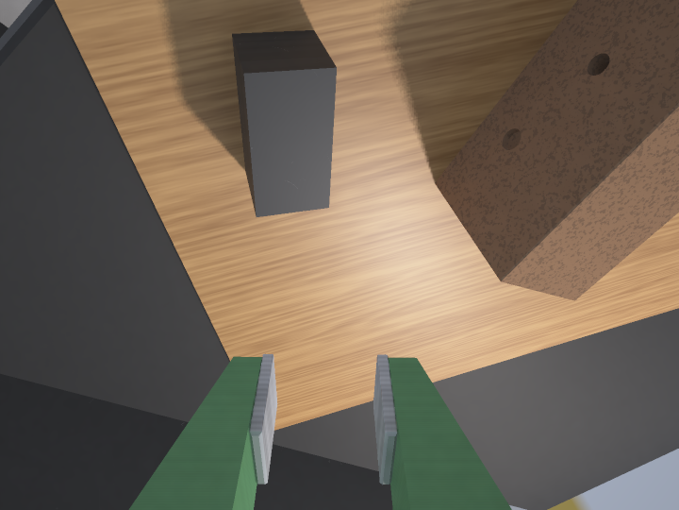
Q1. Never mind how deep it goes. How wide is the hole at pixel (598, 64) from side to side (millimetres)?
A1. 7

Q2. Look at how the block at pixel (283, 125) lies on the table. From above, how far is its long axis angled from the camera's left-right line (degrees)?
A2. 87

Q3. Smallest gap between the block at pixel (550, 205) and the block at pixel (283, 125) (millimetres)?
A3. 57

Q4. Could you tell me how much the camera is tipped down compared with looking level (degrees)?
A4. 42

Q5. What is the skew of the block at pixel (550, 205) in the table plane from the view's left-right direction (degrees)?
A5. 59

